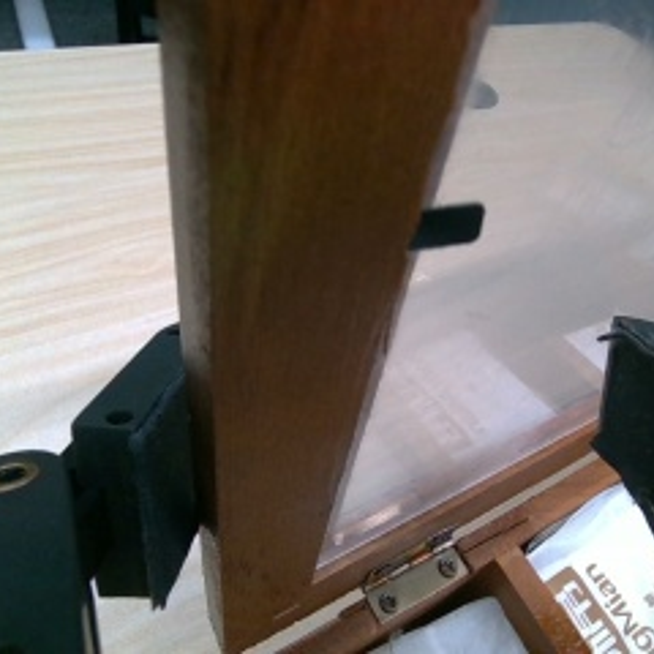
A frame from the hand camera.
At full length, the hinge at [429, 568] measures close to 0.9 in.
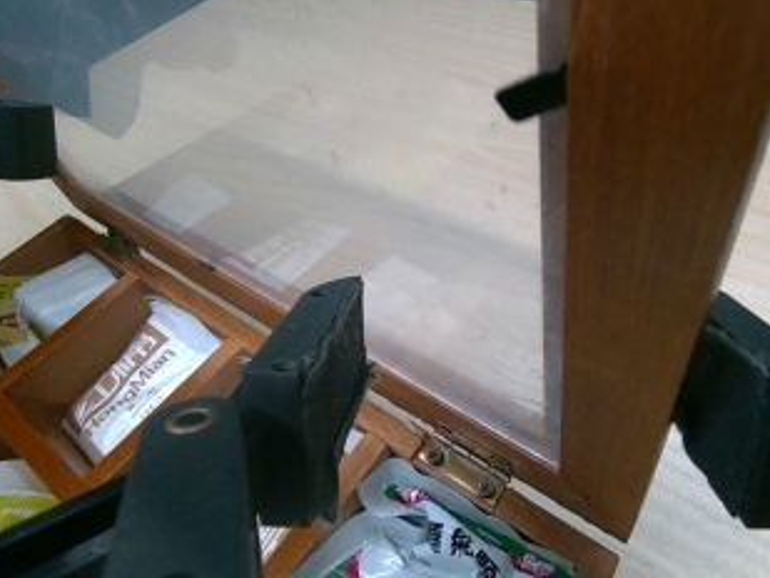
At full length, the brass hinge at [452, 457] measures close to 1.0 in.
